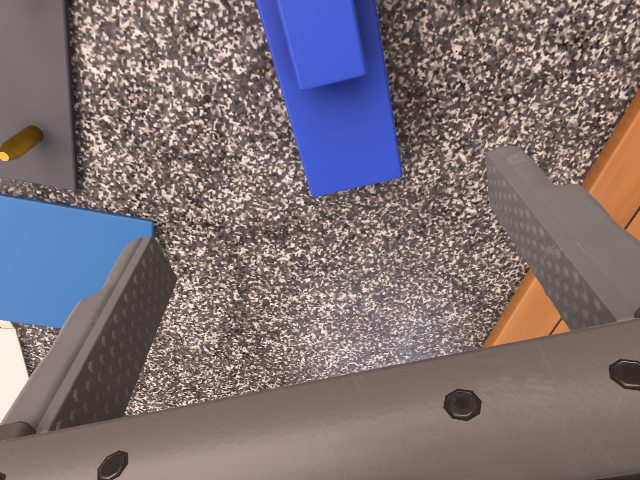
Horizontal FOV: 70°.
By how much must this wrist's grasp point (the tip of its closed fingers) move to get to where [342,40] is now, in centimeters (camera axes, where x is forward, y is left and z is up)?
(6.6, -1.1, 8.9)

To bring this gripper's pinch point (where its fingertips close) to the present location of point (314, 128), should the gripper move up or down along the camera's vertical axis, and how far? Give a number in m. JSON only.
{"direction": "up", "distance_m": 0.059}

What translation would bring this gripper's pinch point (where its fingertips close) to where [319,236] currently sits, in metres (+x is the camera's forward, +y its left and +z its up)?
(0.215, 0.000, -0.004)

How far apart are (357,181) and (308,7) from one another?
0.111 m

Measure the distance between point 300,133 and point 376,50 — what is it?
63 mm

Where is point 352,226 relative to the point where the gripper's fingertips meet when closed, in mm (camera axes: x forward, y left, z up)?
(210, -26, 4)

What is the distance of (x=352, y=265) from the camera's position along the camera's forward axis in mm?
386

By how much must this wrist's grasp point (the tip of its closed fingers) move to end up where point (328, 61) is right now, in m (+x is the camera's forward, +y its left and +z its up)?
(0.071, -0.005, 0.081)

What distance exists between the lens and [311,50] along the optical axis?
0.731 ft

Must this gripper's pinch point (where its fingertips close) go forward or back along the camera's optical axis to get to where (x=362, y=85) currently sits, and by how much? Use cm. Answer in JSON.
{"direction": "forward", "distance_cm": 10.5}

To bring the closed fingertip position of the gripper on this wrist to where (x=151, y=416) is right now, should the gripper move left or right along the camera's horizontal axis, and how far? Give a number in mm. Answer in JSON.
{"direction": "left", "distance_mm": 26}

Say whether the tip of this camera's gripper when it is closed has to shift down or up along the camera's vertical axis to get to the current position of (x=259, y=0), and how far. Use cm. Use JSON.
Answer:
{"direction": "up", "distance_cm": 11.5}

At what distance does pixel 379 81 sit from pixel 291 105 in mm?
52

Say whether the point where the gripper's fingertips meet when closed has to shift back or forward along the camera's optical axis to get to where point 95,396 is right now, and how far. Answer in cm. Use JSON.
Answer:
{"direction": "back", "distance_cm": 4.3}

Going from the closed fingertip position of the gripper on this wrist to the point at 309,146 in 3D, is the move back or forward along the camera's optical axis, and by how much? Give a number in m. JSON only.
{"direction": "forward", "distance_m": 0.125}

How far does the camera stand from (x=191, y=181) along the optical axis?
34.0 centimetres

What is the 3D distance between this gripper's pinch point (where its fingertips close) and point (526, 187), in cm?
6.5

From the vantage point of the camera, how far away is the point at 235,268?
0.385 metres

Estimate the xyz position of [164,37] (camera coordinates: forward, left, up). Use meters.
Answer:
(0.285, 0.096, 0.125)

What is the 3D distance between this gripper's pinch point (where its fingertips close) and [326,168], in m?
0.138
